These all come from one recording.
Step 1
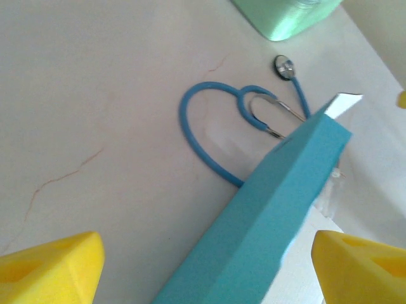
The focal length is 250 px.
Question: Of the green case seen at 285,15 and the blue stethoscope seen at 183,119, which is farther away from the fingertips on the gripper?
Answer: the green case

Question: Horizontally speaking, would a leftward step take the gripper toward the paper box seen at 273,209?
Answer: no

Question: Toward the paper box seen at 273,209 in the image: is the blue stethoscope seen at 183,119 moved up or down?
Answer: down

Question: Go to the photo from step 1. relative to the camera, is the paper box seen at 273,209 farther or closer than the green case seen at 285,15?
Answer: closer

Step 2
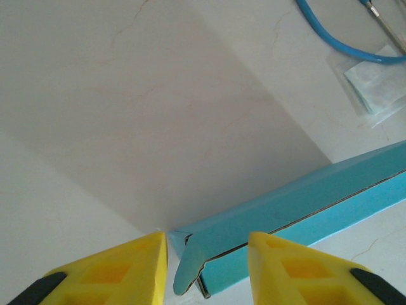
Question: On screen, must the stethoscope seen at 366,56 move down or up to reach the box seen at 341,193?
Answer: down

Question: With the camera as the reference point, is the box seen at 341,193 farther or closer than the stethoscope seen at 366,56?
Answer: closer

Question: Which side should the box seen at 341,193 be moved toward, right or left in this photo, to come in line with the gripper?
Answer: left

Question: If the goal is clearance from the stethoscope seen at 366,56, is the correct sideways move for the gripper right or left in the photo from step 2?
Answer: left

